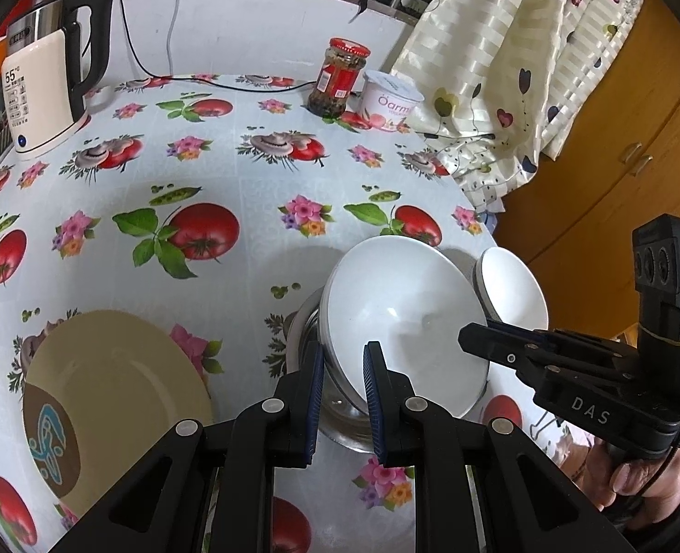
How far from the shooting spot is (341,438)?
0.492ft

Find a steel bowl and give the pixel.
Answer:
[308, 333]

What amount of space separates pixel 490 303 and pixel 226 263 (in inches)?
9.10

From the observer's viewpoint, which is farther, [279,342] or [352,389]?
[279,342]

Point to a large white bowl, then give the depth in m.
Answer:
[403, 329], 0.185 m

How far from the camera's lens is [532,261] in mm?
878

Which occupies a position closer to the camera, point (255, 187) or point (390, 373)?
point (390, 373)

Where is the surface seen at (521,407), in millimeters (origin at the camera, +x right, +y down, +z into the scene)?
(207, 149, 249)

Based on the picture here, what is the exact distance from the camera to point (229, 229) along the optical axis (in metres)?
0.24

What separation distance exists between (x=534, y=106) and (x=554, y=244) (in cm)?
56.4

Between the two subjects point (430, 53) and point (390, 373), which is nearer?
point (390, 373)

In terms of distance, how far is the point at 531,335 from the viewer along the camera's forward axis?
0.15 metres

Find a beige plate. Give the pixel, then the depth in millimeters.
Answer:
(113,384), 131 millimeters

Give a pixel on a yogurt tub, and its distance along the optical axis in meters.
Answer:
[389, 103], 0.409 meters

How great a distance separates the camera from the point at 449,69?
1.567 ft

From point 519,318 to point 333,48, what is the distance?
45.0 cm

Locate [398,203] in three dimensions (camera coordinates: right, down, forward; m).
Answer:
(0.074, -0.093, 0.350)

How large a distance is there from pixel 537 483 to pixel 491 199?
0.68 meters

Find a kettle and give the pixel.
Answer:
(43, 85)

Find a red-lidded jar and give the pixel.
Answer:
(340,78)

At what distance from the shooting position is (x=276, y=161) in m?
0.32

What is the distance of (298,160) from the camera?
332 mm

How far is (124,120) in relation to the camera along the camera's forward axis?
277mm
